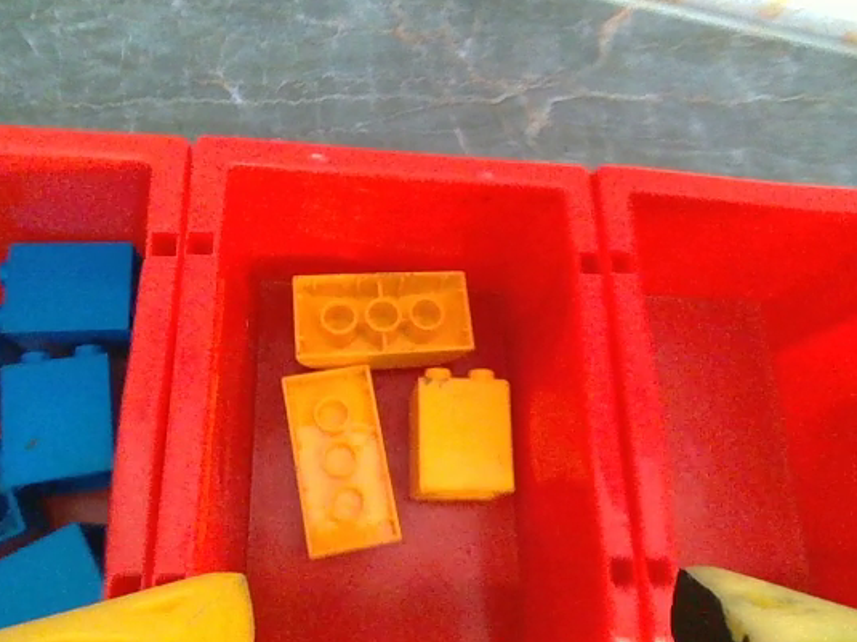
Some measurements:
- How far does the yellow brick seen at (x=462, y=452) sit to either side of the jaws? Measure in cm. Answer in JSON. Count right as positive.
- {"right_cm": 0.3}
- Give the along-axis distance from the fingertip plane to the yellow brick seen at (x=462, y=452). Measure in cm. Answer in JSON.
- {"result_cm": 10.8}
